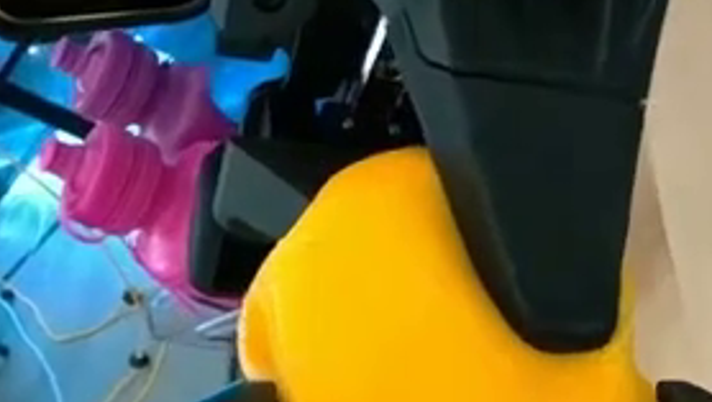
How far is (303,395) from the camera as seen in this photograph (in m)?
0.093

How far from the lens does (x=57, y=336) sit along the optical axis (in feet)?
11.457

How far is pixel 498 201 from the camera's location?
0.089 metres

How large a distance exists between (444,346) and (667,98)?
0.323 m

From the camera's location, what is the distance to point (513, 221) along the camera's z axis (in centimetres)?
8.9

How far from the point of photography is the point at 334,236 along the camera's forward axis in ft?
0.319

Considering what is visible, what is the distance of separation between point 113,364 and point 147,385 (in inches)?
12.35

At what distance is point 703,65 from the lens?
371 mm

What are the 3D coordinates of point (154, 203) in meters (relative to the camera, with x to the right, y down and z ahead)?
(-0.093, 0.002, 0.387)

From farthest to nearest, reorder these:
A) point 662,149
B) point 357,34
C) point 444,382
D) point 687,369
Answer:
point 662,149
point 687,369
point 357,34
point 444,382

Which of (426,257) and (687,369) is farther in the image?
(687,369)

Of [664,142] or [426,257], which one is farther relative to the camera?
[664,142]

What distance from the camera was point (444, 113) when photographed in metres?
0.095

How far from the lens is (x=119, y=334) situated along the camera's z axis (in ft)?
9.894

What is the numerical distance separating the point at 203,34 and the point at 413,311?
12.38 inches

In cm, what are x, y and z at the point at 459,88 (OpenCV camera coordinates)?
(1.1, -1.2, 9.2)

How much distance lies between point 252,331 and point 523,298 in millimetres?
36

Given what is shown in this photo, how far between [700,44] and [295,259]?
332 millimetres

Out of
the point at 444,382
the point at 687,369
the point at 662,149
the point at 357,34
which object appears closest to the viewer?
the point at 444,382

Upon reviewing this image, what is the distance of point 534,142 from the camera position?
0.091 meters

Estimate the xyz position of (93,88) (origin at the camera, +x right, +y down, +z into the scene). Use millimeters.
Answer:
(-123, -52, 399)

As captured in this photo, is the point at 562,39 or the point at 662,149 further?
the point at 662,149

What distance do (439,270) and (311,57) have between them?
0.095 m
